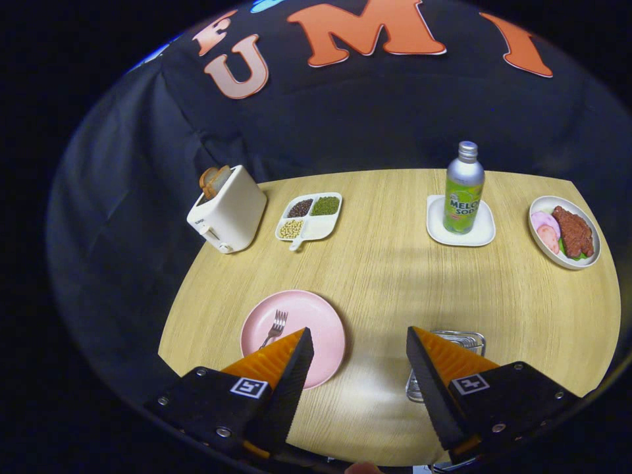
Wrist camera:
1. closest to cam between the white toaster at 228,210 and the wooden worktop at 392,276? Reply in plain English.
For the white toaster at 228,210 versus the wooden worktop at 392,276, closer to the camera is the wooden worktop.
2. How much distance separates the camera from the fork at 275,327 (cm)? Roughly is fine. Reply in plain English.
The fork at 275,327 has a depth from the camera of 36 centimeters.
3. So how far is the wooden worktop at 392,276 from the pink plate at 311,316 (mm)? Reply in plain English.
A straight line from the wooden worktop at 392,276 to the pink plate at 311,316 would be 159 millimeters long.
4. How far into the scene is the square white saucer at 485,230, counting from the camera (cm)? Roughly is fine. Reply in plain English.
The camera sees the square white saucer at 485,230 at a depth of 30 centimeters.
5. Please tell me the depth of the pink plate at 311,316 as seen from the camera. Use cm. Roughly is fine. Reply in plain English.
Along the camera's viewing axis, the pink plate at 311,316 is 34 centimeters out.
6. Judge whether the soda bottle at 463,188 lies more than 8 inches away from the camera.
Yep.
